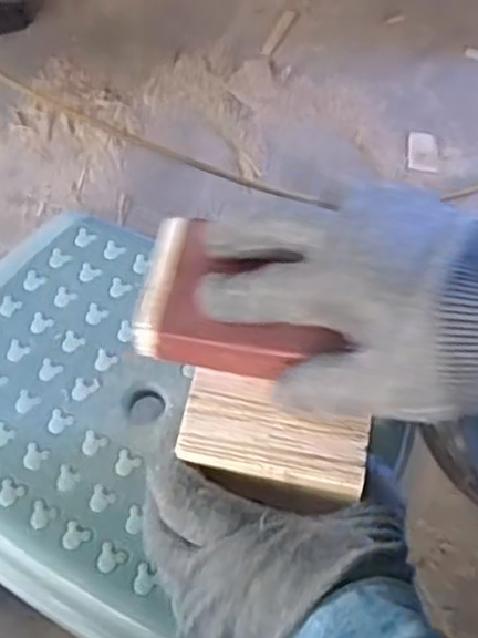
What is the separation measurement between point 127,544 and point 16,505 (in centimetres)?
7.0

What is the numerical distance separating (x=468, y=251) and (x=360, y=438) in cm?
11.1

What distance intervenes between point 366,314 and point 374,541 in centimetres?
11.7

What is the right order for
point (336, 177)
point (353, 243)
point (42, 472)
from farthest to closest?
point (336, 177), point (42, 472), point (353, 243)

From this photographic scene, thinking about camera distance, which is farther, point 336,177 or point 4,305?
point 336,177

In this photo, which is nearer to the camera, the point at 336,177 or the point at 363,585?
the point at 363,585

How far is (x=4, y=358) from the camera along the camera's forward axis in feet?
1.760

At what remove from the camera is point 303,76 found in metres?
1.066

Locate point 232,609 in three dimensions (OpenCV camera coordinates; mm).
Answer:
(-3, 130, 392)

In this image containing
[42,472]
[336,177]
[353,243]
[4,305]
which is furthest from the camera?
[336,177]

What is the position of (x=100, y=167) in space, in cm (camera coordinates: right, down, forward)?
(-16.6, -18.2, 97.3)

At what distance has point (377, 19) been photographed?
44.50 inches

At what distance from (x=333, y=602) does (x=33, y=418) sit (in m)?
0.230

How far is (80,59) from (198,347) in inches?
30.45

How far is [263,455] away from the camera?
40.9 cm

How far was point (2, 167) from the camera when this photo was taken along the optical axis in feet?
3.264

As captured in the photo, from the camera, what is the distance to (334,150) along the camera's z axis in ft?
3.310

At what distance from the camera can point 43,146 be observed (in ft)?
3.308

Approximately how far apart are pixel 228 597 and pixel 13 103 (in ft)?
2.686

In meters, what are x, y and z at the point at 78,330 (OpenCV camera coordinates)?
(-0.106, 0.007, 0.549)

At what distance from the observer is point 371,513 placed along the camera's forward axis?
16.21 inches

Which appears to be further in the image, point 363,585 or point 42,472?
point 42,472

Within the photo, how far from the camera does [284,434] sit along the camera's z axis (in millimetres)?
414
